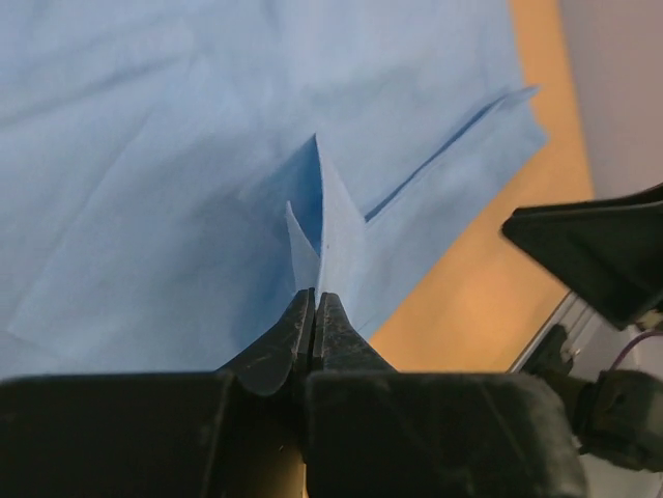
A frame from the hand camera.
Query: How far is the spot at pixel x=377, y=109 from me, looking through this camera?
Result: 33.1 cm
Query: How far back from the spot at pixel x=66, y=251 is the spot at pixel x=174, y=277 along the optical axis?
Result: 3.2 cm
Query: How much distance separates the camera from the spot at pixel x=328, y=317?
Result: 11.2 cm
Query: Tell me the distance from the camera to the spot at pixel x=595, y=334.
Result: 60.6 cm
